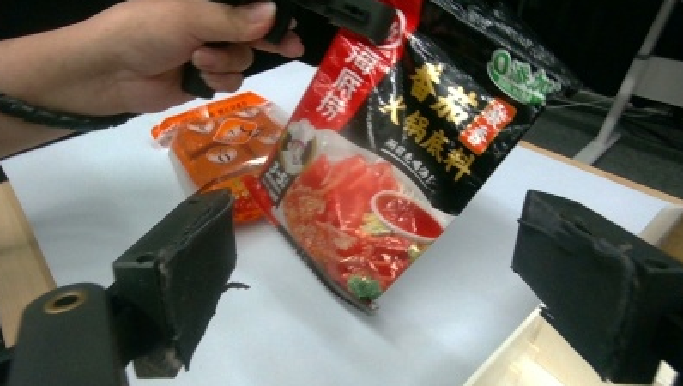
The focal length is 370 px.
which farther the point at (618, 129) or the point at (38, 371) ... The point at (618, 129)
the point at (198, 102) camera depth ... 0.600 m
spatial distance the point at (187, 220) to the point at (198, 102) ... 0.581 m
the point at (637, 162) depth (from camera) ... 1.496 m
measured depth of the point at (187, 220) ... 0.076 m
